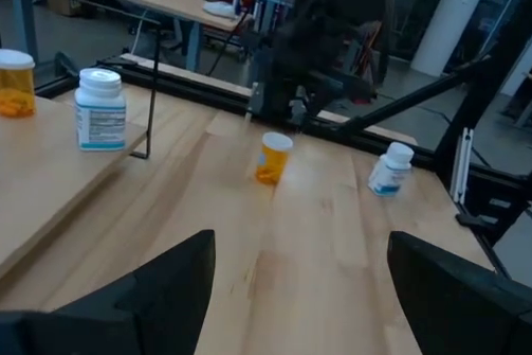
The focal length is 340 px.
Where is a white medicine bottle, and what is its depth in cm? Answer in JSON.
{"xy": [391, 169], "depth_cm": 55.1}
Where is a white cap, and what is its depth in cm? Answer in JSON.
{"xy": [1, 58], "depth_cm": 37.1}
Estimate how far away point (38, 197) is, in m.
0.308
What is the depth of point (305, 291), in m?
0.361
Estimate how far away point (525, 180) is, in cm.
74.0
